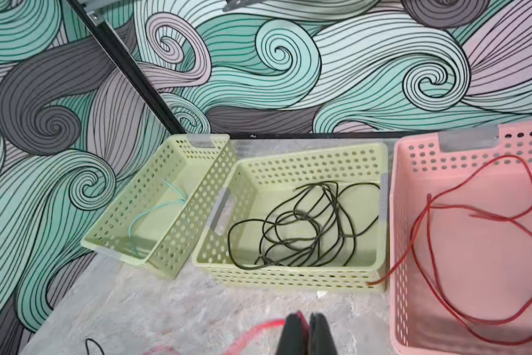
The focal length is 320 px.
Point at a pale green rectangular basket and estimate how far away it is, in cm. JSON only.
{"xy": [262, 181], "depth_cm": 64.3}
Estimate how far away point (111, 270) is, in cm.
63.4
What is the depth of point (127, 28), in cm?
75.7
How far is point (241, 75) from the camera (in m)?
0.723
